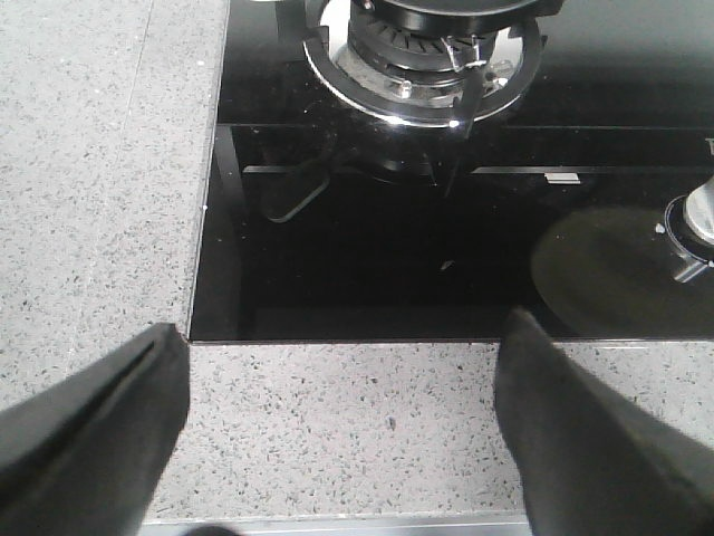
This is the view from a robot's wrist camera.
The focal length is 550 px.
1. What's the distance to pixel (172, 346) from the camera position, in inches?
Roughly 3.9 in.
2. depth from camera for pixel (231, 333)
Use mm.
Roughly 299 mm.
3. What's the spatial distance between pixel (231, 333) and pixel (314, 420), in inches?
Roughly 2.6 in.
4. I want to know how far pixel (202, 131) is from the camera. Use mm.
Roughly 371 mm.
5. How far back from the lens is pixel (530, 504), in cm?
Roughly 9.6 cm.
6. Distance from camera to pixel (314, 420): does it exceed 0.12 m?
Yep.
